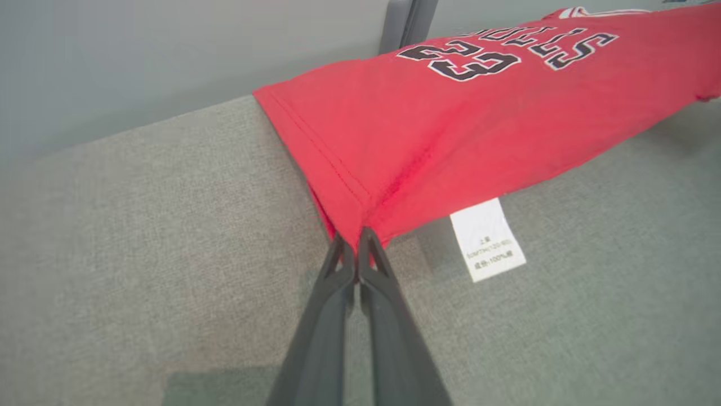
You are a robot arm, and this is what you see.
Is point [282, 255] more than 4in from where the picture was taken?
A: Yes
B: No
A: Yes
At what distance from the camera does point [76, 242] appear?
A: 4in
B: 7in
B: 7in
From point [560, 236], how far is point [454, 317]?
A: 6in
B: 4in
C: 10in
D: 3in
B: 4in
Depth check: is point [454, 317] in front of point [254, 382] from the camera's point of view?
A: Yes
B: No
B: No
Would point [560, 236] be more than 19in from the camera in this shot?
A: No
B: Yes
A: No
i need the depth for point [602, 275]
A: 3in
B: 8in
B: 8in
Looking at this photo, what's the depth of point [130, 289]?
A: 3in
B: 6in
B: 6in
